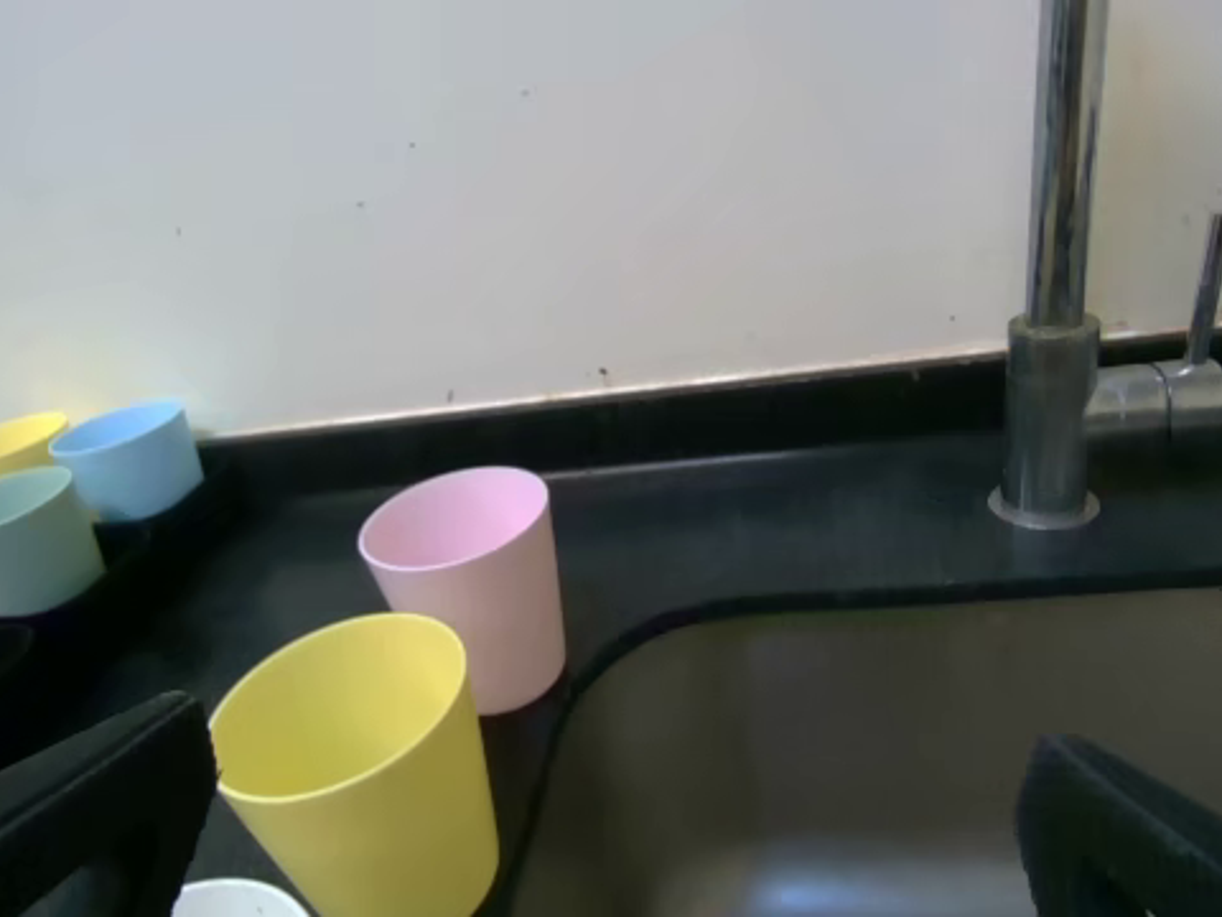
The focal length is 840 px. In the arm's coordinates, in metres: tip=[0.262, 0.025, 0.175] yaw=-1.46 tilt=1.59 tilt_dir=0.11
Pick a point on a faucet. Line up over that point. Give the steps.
Faucet: pixel (1073, 403)
Where the gripper would land: below the picture
Error right in the picture ≈ 0.178 m
Error up in the picture ≈ 0.268 m
Picture right, in the arm's axes = (cos(yaw), sin(yaw)) = (cos(-1.46), sin(-1.46)) = (0.111, -0.994)
Picture up, in the arm's axes = (-sin(yaw), cos(yaw)) = (0.994, 0.111)
Move = error right × picture right + error up × picture up = 0.178 × (0.111, -0.994) + 0.268 × (0.994, 0.111) = (0.286, -0.147) m
Goal = tip + move = (0.262, 0.025) + (0.286, -0.147) = (0.548, -0.122) m
Length of the move = √(0.286² + (-0.147)²) = 0.322 m
Lined up to begin with (within 0.02 m)? 0.322 ≥ 0.02, so no
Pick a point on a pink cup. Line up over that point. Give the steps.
Pink cup: pixel (428, 533)
Where the gripper would land: below the picture
Error right in the picture ≈ -0.106 m
Error up in the picture ≈ 0.225 m
Picture right, in the arm's axes = (cos(yaw), sin(yaw)) = (cos(-1.46), sin(-1.46)) = (0.111, -0.994)
Picture up, in the arm's axes = (-sin(yaw), cos(yaw)) = (0.994, 0.111)
Move = error right × picture right + error up × picture up = -0.106 × (0.111, -0.994) + 0.225 × (0.994, 0.111) = (0.212, 0.130) m
Goal = tip + move = (0.262, 0.025) + (0.212, 0.130) = (0.474, 0.155) m
Length of the move = √(0.212² + 0.130²) = 0.249 m
Lined up to begin with (within 0.02 m)? 0.249 ≥ 0.02, so no
